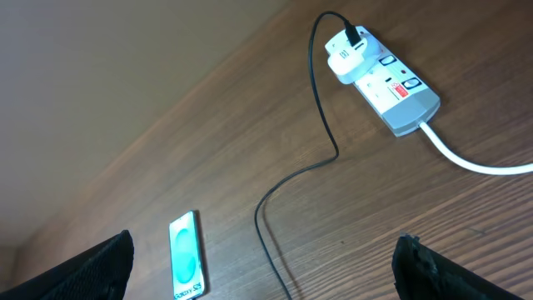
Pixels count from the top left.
**I need to center on the phone. Shift left or right?**
left

**To line the tool tip up with the phone, do you move up or down in the image?**
down

**tcp to the phone along the approach axis, how far
[millimetres] Leave out the unit.**
279

